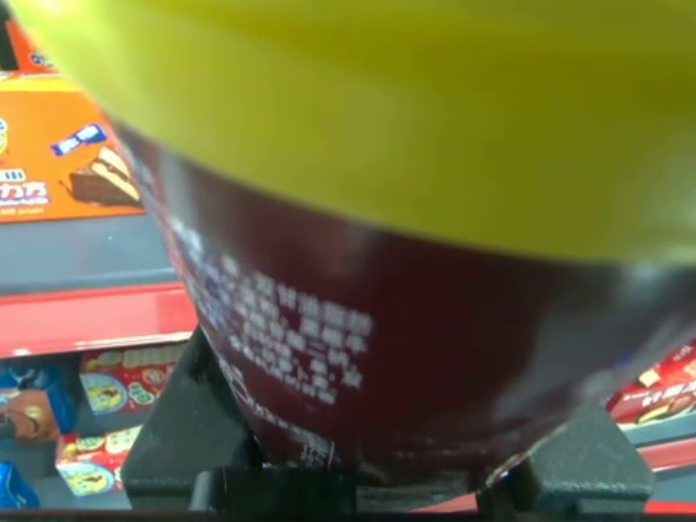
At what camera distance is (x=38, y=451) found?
581 mm

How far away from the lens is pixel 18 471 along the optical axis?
0.525 meters

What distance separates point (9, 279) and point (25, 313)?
25 mm

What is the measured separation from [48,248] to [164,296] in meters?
0.091

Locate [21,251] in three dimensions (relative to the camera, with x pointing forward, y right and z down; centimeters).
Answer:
(31.1, -22.5, -0.6)

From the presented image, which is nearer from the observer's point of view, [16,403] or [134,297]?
[134,297]

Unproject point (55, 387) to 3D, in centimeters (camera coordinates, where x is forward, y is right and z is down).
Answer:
(56.9, -36.7, 16.0)

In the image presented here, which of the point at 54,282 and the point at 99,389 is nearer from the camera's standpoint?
the point at 54,282

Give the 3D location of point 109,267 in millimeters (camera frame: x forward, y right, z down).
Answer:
(311, -162, 5)

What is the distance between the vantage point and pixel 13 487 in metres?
0.506

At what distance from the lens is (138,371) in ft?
1.973

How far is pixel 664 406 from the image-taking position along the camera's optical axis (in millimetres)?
759

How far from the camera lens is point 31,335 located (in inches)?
11.62

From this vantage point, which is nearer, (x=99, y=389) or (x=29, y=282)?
(x=29, y=282)

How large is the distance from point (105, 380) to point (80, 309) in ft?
1.153

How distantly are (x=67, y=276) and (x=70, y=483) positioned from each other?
1.277 feet

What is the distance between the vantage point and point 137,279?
0.307 metres

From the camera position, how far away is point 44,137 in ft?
0.994

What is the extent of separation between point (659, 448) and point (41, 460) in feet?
2.919

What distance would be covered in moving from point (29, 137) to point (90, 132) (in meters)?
0.038

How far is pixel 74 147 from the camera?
313mm
